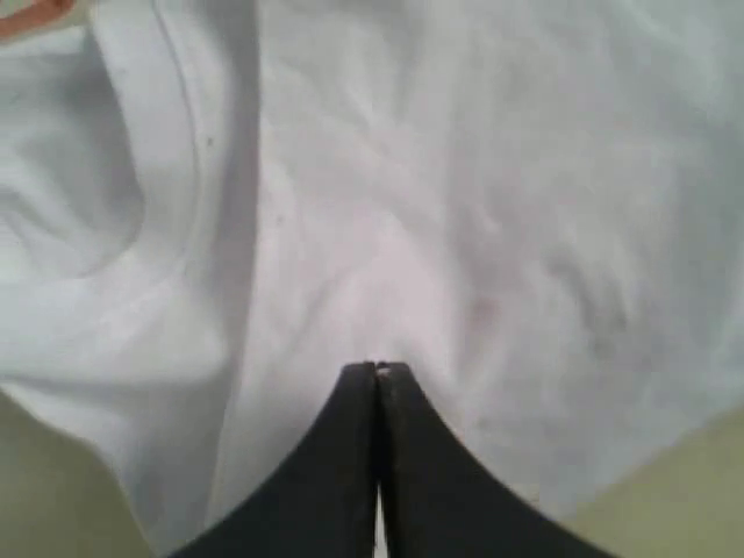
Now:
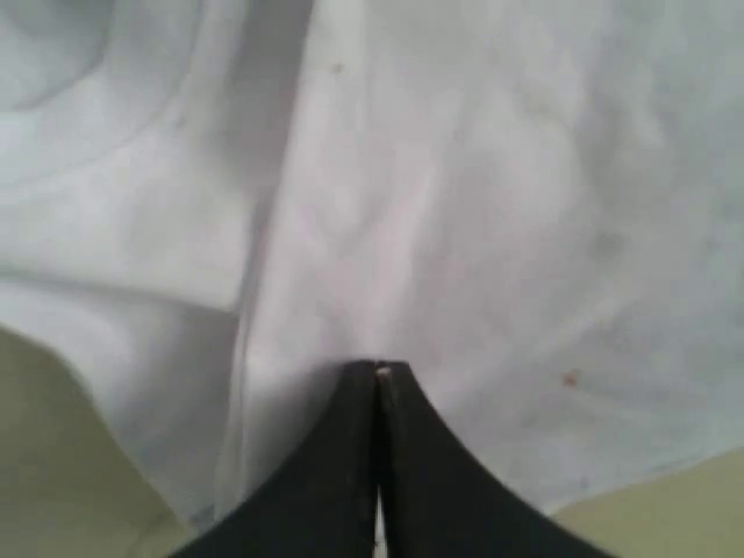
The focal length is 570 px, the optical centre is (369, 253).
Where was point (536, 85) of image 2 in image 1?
[410, 236]
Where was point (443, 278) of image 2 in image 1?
hidden
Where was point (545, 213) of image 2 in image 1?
[436, 323]
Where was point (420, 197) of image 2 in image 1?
[345, 325]
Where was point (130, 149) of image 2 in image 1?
[141, 322]
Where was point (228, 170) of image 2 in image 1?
[208, 326]
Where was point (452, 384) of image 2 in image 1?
hidden
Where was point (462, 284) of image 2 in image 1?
hidden
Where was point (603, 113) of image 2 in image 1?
[460, 248]
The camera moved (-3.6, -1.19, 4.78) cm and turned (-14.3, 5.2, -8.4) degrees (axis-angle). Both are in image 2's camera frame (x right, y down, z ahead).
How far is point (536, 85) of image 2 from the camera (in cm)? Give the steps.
Same point in image 1: (410, 236)
Lens distortion: small
With the camera's turn undone = (410, 236) rotated by (14.3, -5.2, 8.4) degrees = (372, 93)
Shift in x = 372 - 536 = -164 px
Pixels from centre = 372 - 369 = 3 px
Depth = (focal length × move right - pixels from centre × move ahead) / shift = (570 × (-3.6) - 3 × 4.78) / (-164) = (-2052 - 14.34) / (-164) = -2066.34 / (-164) = 12.6 cm
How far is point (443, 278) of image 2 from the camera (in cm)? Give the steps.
Same point in image 1: hidden, so can't triangulate
Depth by eye ≈ 13.6 cm
